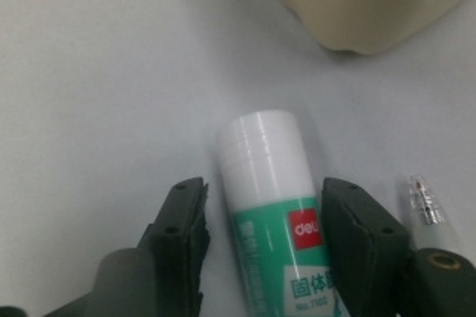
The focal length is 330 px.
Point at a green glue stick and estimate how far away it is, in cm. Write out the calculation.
Pixel: (270, 230)
Edge pixels: (235, 254), (322, 236)
Size in pixels = sqrt((322 - 235)^2 + (254 - 236)^2) = 89 px
True size ≈ 2.5 cm
Distance = focal length * true size / size in pixels = 330 * 2.5 / 89 = 9.3 cm
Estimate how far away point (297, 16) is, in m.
0.125
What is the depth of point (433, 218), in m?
0.106
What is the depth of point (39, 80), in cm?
12.2
